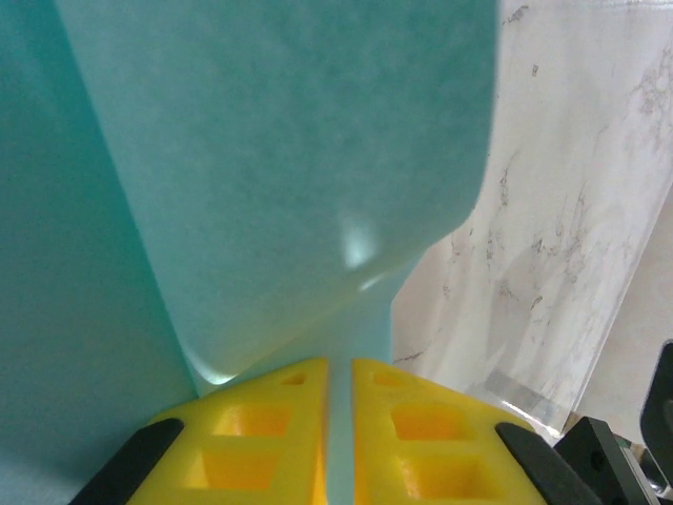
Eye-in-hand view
the surface at <98, 45> / the surface at <566, 368> distance (mm) ... 415
distant one of the surface at <566, 368>, the surface at <98, 45> ... surface at <566, 368>
more distant: the surface at <618, 44> or the surface at <76, 56> ... surface at <618, 44>
